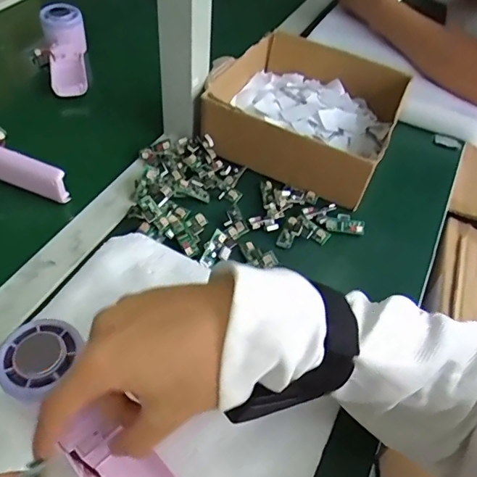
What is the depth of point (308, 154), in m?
0.539
